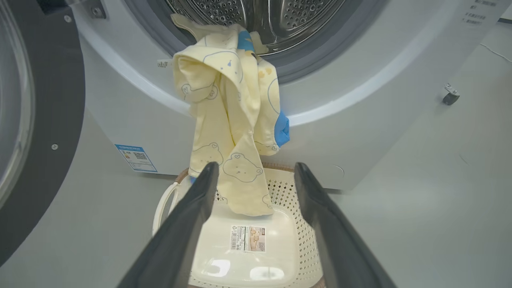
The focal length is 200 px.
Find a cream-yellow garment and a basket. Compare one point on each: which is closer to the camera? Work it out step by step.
Cream-yellow garment: at (217, 79), depth ≈ 28.7 cm
Basket: at (285, 266), depth ≈ 39.9 cm
Compare the depths: 28.7 < 39.9
Closer to the camera: cream-yellow garment
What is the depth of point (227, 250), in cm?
42.4
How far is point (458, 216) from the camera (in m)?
0.498
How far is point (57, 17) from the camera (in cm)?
19.4
